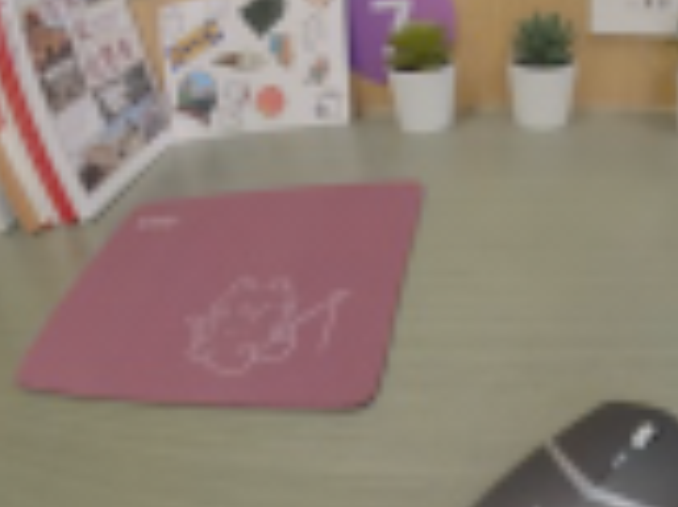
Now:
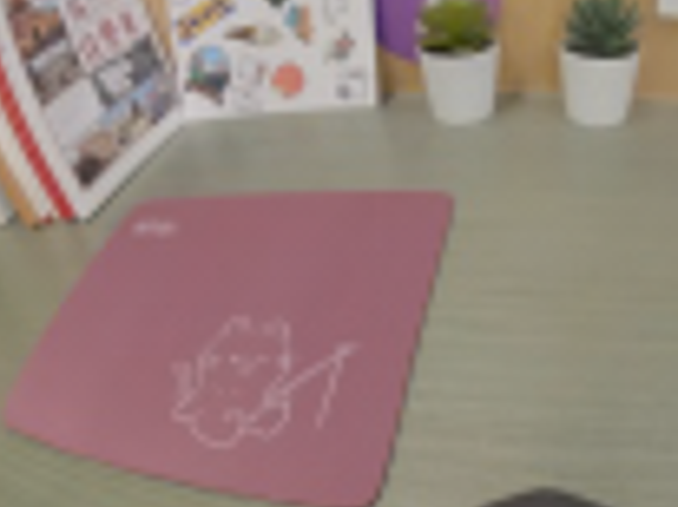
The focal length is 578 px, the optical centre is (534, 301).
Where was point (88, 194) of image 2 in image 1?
[91, 199]
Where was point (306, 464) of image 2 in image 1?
[311, 377]
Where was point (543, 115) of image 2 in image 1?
[494, 123]
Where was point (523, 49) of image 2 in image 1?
[476, 68]
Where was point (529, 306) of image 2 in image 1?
[493, 256]
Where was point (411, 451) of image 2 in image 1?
[401, 361]
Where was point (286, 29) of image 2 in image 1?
[269, 55]
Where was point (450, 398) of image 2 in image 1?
[432, 323]
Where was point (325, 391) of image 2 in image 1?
[325, 325]
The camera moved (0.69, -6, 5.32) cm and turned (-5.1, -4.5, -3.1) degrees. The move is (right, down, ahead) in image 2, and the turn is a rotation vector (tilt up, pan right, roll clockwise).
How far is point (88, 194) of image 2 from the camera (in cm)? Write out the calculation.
In image 1: (91, 199)
Lens distortion: too large to triangulate
Depth ≈ 35.7 cm
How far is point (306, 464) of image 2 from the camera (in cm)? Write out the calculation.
In image 1: (311, 377)
Lens distortion: too large to triangulate
Depth ≈ 22.0 cm
